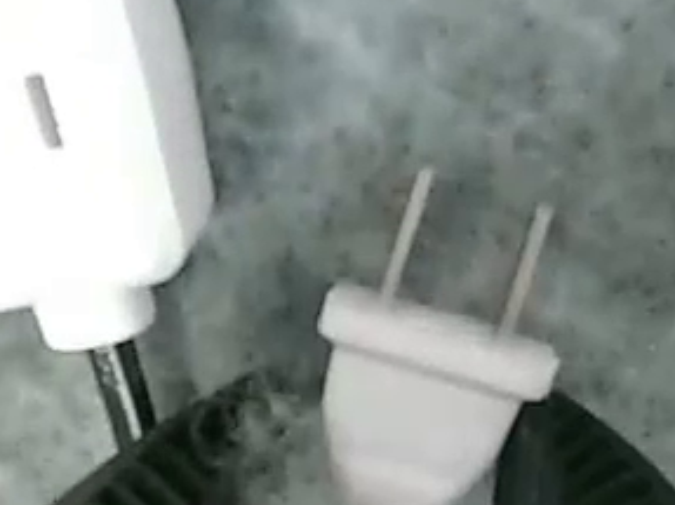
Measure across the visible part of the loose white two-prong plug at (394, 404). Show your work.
True size ≈ 2.1 cm
Opposite edges: (328, 363), (493, 466)
Size in pixels = √((493 − 328)² + (466 − 363)²) = 195 px
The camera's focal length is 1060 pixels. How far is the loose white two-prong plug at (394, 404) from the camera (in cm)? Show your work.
Depth = focal length × true size / size in pixels = 1060 × 2.1 / 195 = 11.4 cm
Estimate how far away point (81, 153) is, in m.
0.092
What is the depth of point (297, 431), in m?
0.120
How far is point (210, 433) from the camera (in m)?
0.115
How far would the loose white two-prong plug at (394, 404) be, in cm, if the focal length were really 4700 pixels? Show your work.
Depth = focal length × true size / size in pixels = 4700 × 2.1 / 195 = 50.6 cm
